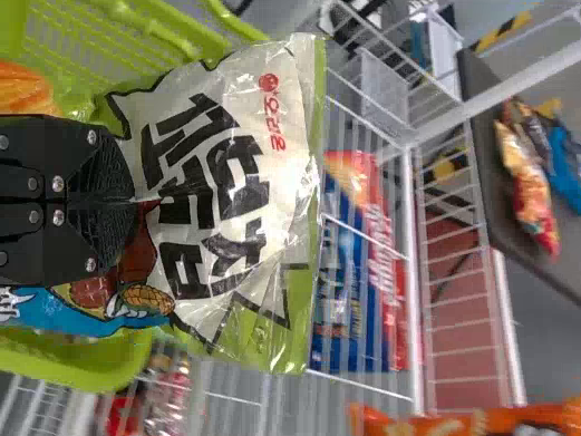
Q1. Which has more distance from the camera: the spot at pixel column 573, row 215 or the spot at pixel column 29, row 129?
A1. the spot at pixel column 573, row 215

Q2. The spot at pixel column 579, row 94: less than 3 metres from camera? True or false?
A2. true

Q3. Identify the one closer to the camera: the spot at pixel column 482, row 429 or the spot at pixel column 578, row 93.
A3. the spot at pixel column 482, row 429

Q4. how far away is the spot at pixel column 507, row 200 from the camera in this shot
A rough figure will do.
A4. approx. 1.2 metres

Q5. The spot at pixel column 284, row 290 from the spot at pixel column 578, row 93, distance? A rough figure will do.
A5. approx. 2.0 metres

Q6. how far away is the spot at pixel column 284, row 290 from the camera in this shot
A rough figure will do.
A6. approx. 0.2 metres

